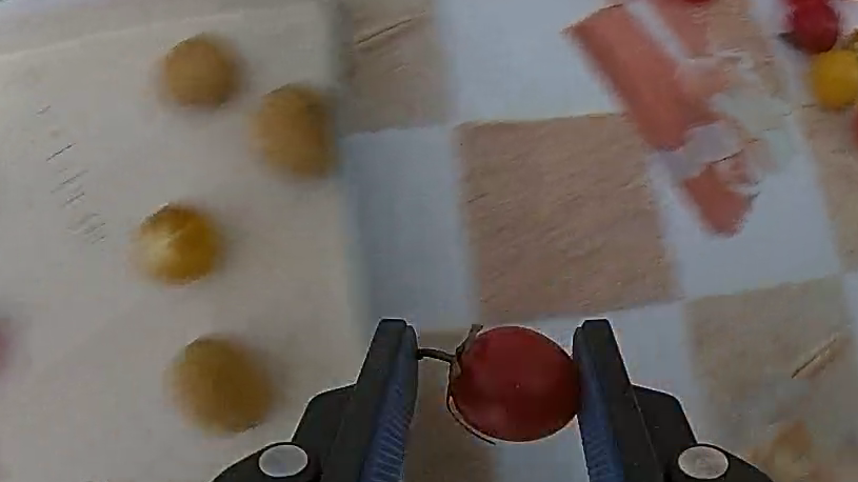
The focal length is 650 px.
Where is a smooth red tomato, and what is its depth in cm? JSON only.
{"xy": [516, 385], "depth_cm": 10.9}
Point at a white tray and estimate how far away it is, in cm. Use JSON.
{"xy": [90, 43], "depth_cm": 20.3}
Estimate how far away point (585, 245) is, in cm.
19.6
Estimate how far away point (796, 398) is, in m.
0.18
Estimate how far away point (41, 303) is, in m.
0.16
